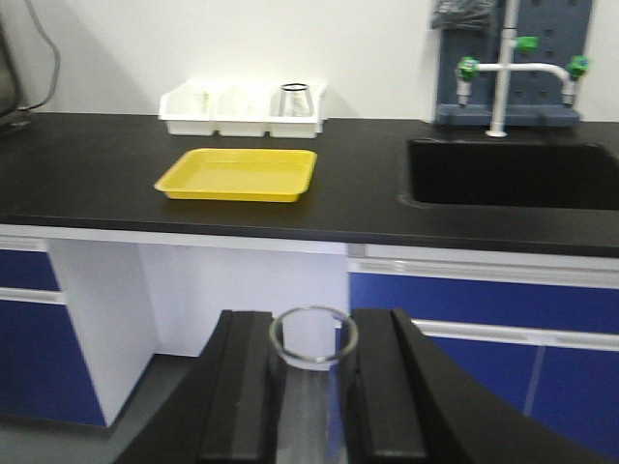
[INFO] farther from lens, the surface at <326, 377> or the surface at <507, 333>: surface at <507, 333>
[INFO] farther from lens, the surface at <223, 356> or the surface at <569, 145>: surface at <569, 145>
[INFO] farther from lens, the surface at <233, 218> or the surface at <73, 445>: surface at <73, 445>
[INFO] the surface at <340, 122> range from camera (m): 1.52
